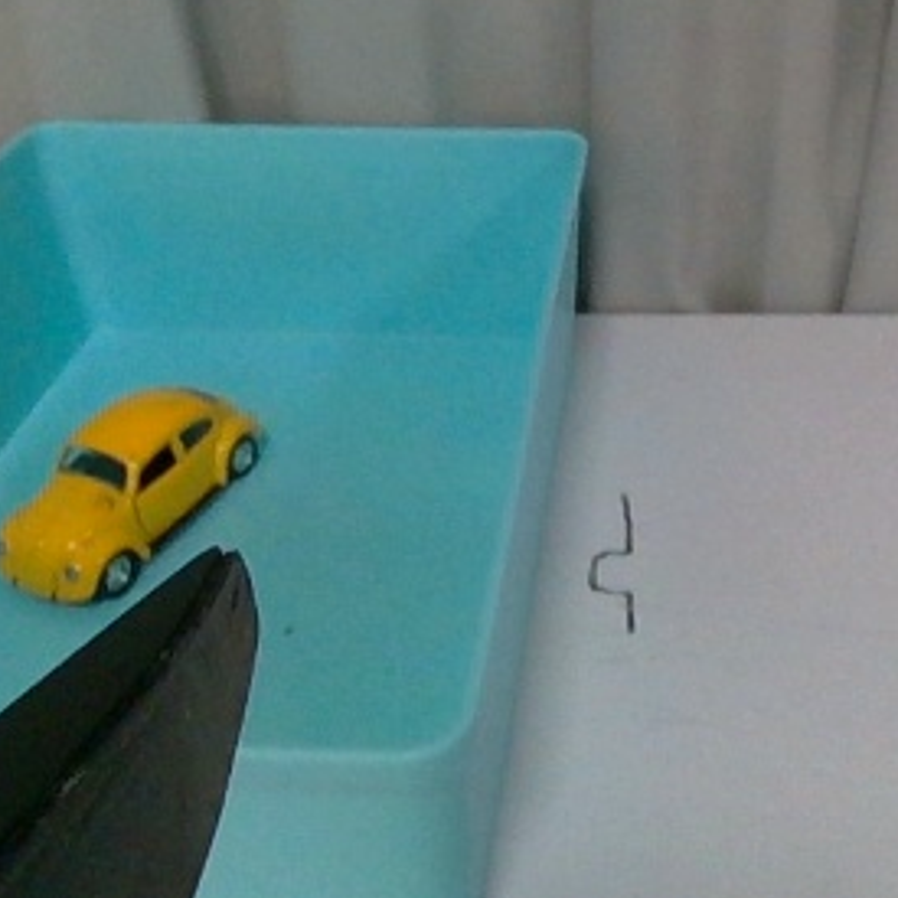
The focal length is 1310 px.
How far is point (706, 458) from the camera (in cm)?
53.7
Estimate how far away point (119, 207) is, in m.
0.54
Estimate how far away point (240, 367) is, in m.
0.57
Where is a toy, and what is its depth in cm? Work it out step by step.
Pixel: (161, 449)
Edges: (23, 586), (215, 399)
Size in pixels = √((215 - 23)² + (586 - 399)²) = 268 px
Real size ≈ 8.9 cm
Depth = focal length · real size / size in pixels = 1310 · 8.9 / 268 = 43.5 cm
